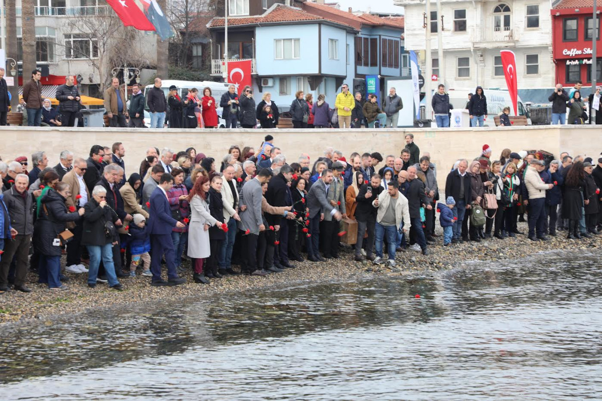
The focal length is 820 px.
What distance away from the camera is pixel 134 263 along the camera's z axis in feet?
43.8

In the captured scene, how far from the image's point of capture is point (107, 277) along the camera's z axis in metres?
12.6

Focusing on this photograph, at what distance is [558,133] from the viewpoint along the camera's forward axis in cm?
2469

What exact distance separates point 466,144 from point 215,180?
44.8ft

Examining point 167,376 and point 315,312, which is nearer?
point 167,376

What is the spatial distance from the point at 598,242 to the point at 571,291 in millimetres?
5999

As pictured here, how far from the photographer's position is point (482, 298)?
12.6 metres

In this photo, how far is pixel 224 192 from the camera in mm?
13453

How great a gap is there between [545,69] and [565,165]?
38562mm

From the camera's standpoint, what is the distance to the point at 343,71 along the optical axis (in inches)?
2393

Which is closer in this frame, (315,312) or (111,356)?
(111,356)

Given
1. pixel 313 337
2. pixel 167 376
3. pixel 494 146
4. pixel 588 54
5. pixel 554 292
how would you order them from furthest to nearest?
pixel 588 54 > pixel 494 146 > pixel 554 292 > pixel 313 337 > pixel 167 376

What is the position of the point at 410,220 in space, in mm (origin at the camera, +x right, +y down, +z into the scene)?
(2073, 386, 15508)

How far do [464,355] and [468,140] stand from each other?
16.3 m

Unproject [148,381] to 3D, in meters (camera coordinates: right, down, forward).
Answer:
(-1.55, 1.84, 8.32)

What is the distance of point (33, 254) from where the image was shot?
43.4 ft

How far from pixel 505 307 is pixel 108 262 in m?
5.97

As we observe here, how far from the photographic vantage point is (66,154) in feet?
44.9

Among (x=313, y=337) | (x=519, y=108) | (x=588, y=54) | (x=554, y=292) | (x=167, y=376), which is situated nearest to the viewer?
(x=167, y=376)

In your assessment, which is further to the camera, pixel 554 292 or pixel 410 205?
pixel 410 205

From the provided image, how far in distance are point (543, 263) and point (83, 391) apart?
10.7 metres

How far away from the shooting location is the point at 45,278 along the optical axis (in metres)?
12.5

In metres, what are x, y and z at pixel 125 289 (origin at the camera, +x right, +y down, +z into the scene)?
(-2.68, 1.36, 12.42)
